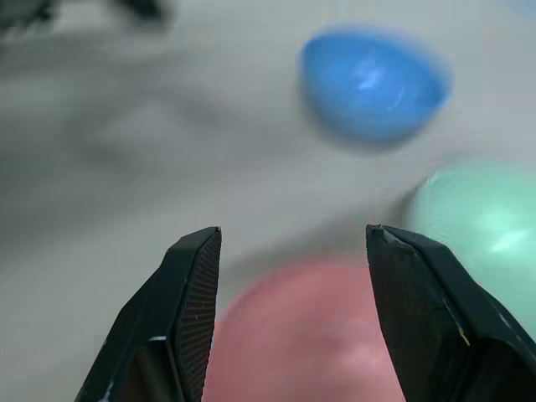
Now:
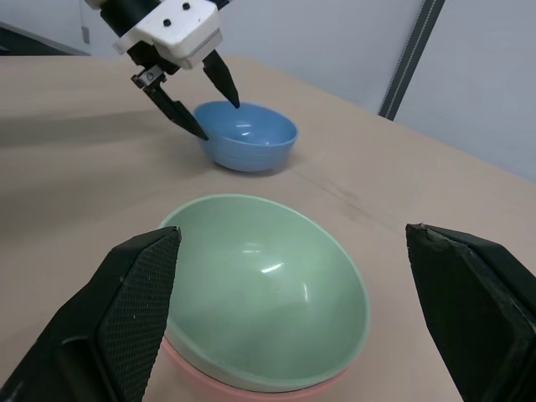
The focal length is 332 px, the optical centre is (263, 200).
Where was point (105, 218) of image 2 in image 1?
[171, 200]
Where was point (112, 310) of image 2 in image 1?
on the gripper
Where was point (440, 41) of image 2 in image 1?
out of view
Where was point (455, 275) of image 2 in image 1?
on the gripper
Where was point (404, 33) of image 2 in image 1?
out of view
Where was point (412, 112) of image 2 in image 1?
out of view
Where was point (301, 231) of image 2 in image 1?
hidden
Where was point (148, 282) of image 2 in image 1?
on the gripper
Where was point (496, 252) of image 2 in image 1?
on the gripper
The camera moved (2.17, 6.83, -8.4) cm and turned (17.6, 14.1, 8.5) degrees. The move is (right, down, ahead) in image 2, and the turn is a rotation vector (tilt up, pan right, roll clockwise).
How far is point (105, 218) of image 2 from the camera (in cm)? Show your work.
Match in image 1: (171, 200)
Lens distortion: small
With the camera's turn undone = (171, 200) rotated by (-17.6, -14.1, -8.5) degrees = (75, 335)
Parallax in y = 335 − 218 = 117 px
Pixels from centre = 335 − 200 = 135 px
Depth = (focal length × move down − pixels from centre × move ahead) ÷ parallax = (332 × 6.83 − 135 × (-8.4)) ÷ 117 = (2267.56 − (-1134)) ÷ 117 = 3401.56 ÷ 117 = 29.1 cm
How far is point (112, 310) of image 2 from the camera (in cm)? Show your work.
Match in image 1: it moves with the camera, so can't triangulate
Depth ≈ 6.0 cm
